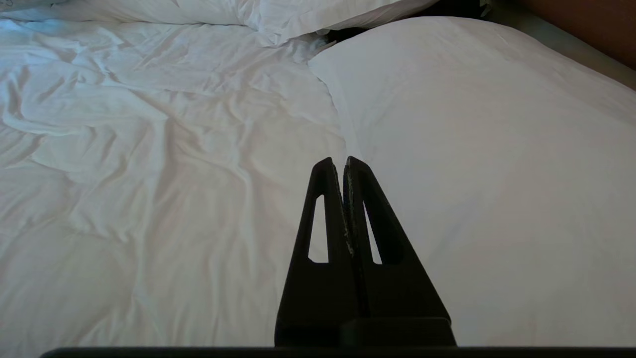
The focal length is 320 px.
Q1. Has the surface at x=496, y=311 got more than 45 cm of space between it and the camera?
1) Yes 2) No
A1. 2) No

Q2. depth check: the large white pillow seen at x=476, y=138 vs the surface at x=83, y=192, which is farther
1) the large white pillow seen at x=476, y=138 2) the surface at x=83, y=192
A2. 2) the surface at x=83, y=192

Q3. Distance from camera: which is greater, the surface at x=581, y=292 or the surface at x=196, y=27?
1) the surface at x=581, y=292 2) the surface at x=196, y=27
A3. 2) the surface at x=196, y=27

